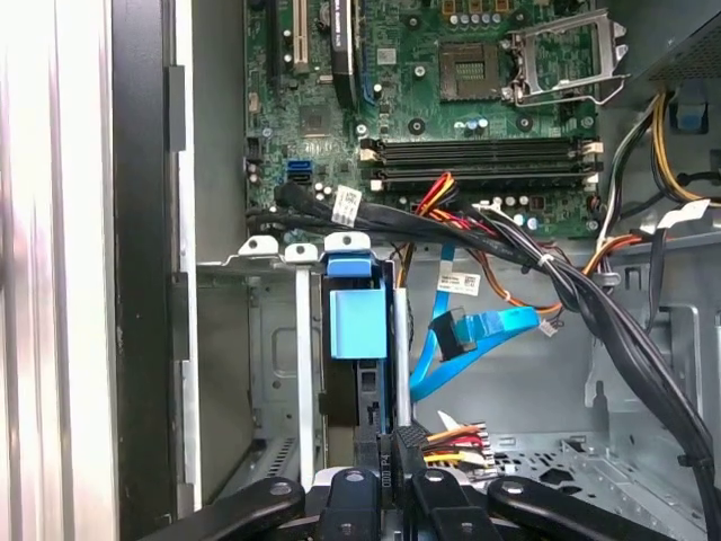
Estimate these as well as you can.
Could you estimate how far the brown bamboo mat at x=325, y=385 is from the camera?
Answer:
not visible
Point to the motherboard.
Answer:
x=451, y=91
